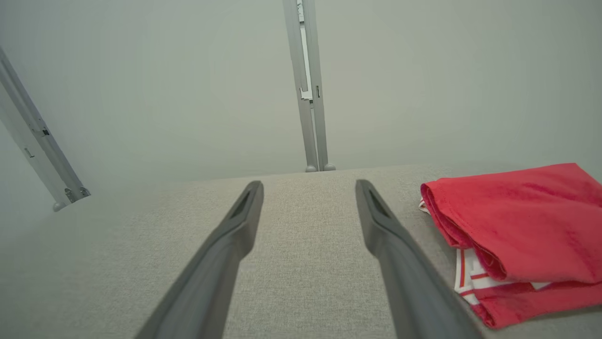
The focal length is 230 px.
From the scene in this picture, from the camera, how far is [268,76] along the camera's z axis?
69.5 cm

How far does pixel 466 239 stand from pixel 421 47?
1.862 feet

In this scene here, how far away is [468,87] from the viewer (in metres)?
0.640

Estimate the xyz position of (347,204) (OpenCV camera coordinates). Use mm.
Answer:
(73, 59, 373)

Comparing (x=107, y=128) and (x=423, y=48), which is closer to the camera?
(x=423, y=48)

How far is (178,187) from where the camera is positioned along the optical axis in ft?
1.720

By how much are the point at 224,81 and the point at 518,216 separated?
2.413 feet

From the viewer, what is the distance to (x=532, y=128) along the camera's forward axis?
0.660 m

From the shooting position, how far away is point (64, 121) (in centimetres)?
83.5

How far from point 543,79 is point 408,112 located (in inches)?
13.98

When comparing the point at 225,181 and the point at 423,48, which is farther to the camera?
the point at 423,48

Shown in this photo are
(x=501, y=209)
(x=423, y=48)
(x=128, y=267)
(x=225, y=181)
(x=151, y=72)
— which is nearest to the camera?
(x=501, y=209)

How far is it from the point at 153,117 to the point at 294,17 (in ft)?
1.852

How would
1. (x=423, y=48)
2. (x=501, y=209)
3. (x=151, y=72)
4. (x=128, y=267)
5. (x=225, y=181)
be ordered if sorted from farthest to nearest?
1. (x=151, y=72)
2. (x=423, y=48)
3. (x=225, y=181)
4. (x=128, y=267)
5. (x=501, y=209)

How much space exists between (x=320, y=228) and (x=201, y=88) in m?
0.622

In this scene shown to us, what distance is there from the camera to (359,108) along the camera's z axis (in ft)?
2.322

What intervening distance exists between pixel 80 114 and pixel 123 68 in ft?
0.926

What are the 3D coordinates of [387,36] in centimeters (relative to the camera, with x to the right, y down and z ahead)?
(22.9, -34.9, 61.6)

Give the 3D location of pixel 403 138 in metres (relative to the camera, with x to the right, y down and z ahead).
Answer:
(0.319, -0.091, 0.728)

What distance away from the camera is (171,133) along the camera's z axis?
2.662 ft

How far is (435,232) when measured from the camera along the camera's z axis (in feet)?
0.976

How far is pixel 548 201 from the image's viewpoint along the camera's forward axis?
0.801 feet

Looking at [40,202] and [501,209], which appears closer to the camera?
[501,209]
